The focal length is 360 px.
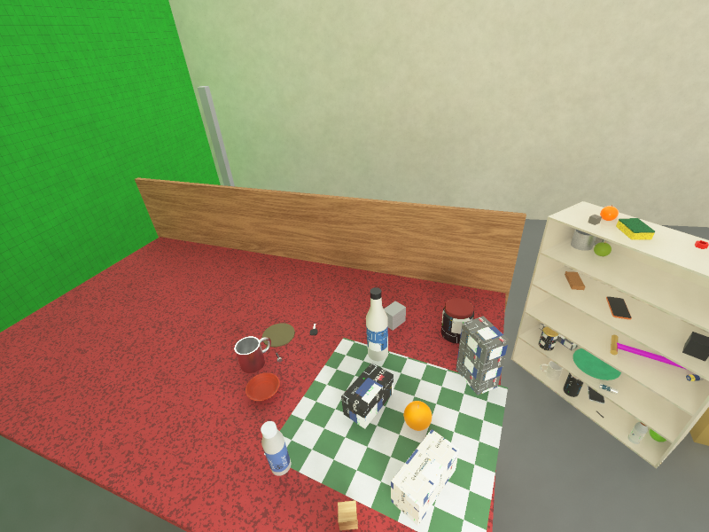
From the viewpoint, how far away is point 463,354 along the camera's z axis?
91.9 cm

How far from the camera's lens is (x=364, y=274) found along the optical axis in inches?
54.94

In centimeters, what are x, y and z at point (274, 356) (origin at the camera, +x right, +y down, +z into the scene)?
(-24.0, 27.2, 106.4)

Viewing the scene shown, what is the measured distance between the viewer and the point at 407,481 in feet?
2.191

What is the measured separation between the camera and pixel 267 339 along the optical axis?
104.4 centimetres

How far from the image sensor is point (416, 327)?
3.707 ft

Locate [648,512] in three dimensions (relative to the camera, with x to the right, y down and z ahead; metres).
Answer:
(1.157, 0.972, 1.399)

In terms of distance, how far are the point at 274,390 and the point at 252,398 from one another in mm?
61

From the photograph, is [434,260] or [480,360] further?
[434,260]

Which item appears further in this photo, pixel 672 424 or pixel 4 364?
pixel 672 424

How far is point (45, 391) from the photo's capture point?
39.72 inches

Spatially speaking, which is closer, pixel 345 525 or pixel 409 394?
pixel 345 525

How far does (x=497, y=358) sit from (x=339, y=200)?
2.450 ft

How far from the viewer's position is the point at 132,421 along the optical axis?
0.910m

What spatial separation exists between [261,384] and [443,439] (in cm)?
50.3

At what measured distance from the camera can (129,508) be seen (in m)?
1.531

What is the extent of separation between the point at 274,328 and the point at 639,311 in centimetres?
156.0
